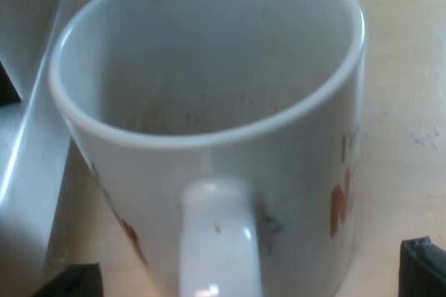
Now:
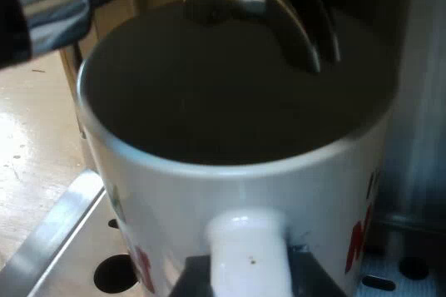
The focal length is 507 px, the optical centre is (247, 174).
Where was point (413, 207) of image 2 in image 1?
out of view
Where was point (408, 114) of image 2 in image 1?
out of view
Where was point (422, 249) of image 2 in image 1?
out of view
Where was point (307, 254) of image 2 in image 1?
on the gripper
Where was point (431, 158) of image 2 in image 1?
out of view
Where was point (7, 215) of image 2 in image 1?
out of view
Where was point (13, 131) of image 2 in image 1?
out of view
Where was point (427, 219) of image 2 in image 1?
out of view
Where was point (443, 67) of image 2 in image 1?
out of view
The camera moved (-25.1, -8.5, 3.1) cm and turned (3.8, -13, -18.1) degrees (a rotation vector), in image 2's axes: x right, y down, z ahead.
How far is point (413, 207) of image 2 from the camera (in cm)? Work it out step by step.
In image 1: out of view, so can't triangulate
Depth by eye ~ 20.7 cm
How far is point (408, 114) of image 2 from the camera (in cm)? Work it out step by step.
In image 1: out of view, so can't triangulate
Depth by eye ~ 17.6 cm
